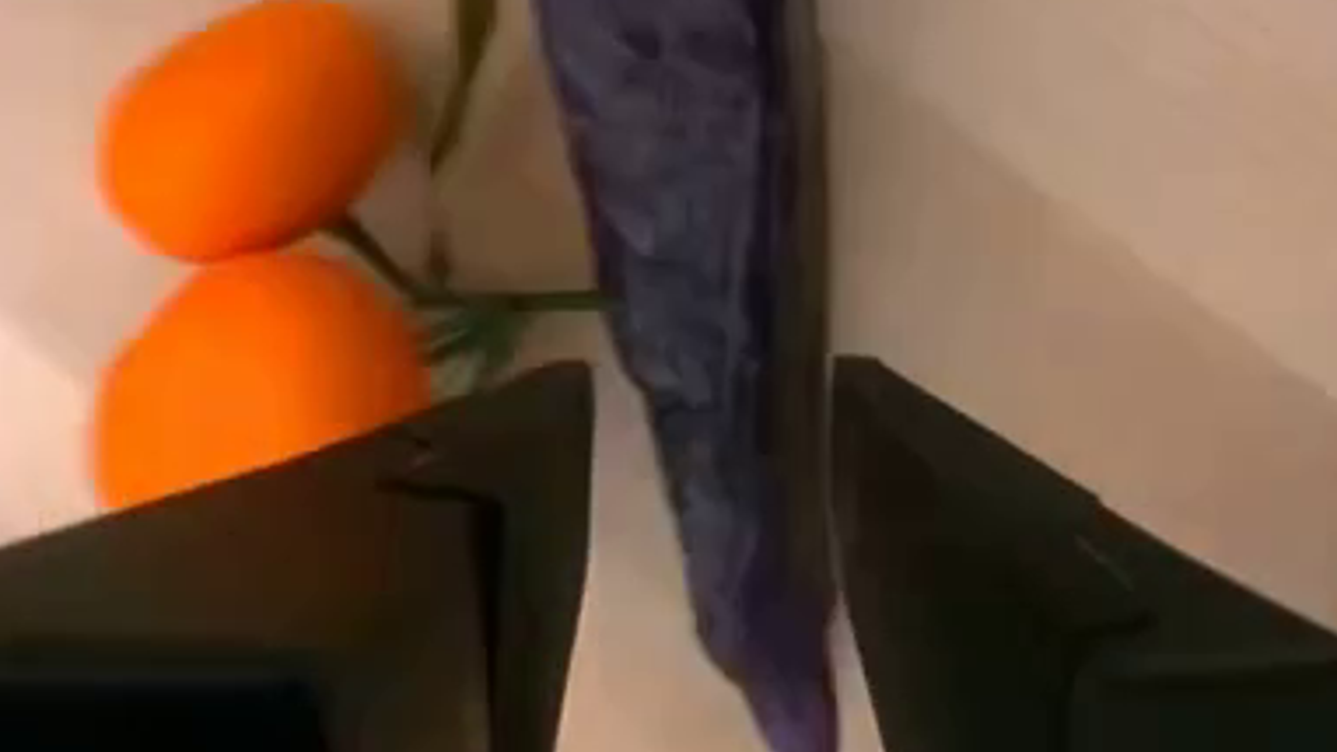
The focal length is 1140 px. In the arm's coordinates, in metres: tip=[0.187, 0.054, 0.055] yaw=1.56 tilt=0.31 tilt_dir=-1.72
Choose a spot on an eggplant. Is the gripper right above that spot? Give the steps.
Eggplant: at (691, 110)
Going straight down, the gripper lands at: (749, 314)
Gap right in the picture ≈ -0.007 m
Gap up in the picture ≈ 0.024 m
Picture right, in the arm's axes = (cos(yaw), sin(yaw)) = (cos(1.56), sin(1.56)) = (0.011, 1.000)
Picture up, in the arm's axes = (-sin(yaw), cos(yaw)) = (-1.000, 0.011)
Move = gap right × picture right + gap up × picture up = -0.007 × (0.011, 1.000) + 0.024 × (-1.000, 0.011) = (-0.024, -0.007) m
Target = tip + move = (0.187, 0.054) + (-0.024, -0.007) = (0.163, 0.047) m
Length of the move = √((-0.024)² + (-0.007)²) = 0.025 m
Lined up (within 0.02 m)? 0.025 ≥ 0.02, so no
